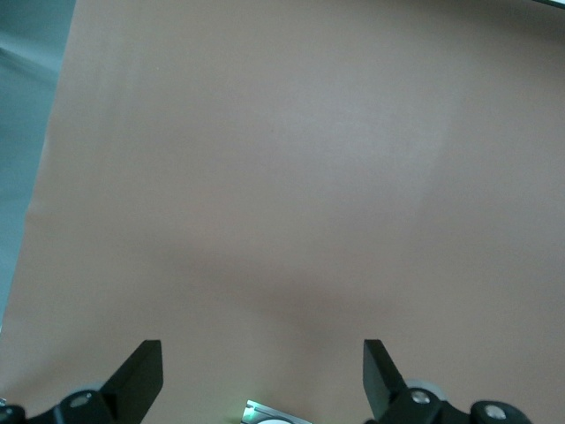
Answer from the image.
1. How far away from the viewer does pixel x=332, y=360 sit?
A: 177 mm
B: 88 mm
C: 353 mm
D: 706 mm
D: 706 mm
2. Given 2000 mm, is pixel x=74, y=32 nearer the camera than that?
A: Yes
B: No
A: Yes
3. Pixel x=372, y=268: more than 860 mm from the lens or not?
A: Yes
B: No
B: No
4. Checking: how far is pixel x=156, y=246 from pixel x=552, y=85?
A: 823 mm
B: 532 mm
A: 823 mm
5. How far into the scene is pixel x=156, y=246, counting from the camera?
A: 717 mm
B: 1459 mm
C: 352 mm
A: 717 mm
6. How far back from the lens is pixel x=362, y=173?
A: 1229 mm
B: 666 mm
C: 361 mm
B: 666 mm
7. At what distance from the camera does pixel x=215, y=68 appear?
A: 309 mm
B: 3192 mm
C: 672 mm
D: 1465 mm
C: 672 mm
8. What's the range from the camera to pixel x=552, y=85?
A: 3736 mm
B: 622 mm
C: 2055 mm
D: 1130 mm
B: 622 mm
